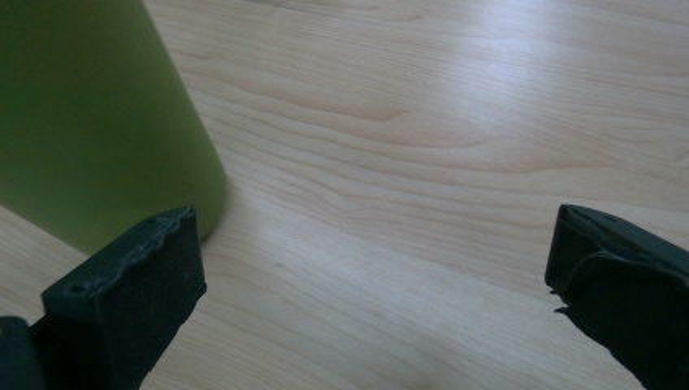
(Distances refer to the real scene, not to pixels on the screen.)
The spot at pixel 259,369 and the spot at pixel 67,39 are 122 millimeters apart.
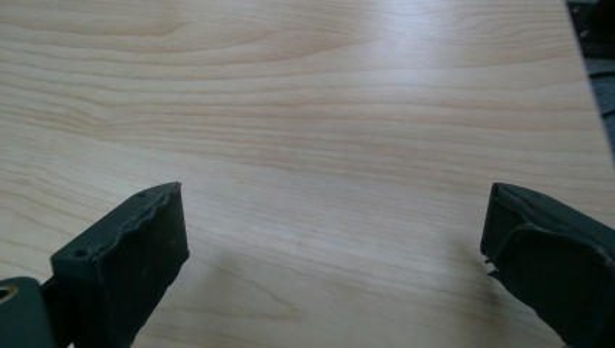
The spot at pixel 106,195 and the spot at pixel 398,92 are 129 millimeters apart.
